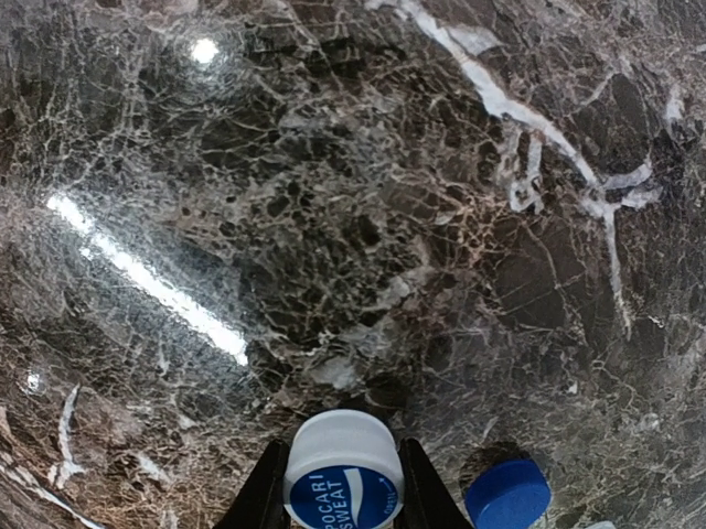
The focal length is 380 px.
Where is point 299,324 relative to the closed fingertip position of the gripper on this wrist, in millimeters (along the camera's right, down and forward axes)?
(-12, -37, 4)

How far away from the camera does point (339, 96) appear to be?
85 mm

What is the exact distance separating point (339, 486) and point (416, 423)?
3.9cm

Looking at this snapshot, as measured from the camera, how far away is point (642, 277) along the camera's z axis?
96mm

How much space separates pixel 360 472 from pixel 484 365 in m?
0.049

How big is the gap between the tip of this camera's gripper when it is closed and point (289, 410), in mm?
21

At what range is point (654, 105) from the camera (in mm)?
83

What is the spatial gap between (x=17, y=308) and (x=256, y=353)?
0.292 ft

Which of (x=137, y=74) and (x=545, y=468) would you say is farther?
(x=545, y=468)

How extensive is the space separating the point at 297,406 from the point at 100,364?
6.4 cm

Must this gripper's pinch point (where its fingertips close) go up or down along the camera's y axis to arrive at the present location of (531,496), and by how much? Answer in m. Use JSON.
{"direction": "down", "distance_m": 0.027}

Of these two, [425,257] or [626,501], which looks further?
[626,501]

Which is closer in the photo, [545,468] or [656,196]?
[656,196]

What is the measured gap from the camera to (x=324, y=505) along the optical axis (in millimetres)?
75

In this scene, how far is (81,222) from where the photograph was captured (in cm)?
9.0

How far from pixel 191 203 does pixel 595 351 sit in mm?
128

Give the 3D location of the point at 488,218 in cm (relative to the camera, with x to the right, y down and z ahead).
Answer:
(3.7, -1.2, 9.2)

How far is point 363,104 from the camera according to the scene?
85 millimetres

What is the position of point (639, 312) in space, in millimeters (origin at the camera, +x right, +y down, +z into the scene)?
(99, 16, 99)

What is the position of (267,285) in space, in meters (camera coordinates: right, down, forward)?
(-0.019, 0.005, 0.095)

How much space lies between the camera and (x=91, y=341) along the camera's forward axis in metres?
0.099

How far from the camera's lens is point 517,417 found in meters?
0.106

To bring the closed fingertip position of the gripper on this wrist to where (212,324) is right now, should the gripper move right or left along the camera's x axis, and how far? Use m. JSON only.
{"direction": "left", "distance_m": 0.036}

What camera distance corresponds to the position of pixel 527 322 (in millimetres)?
98

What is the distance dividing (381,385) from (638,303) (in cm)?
8.9
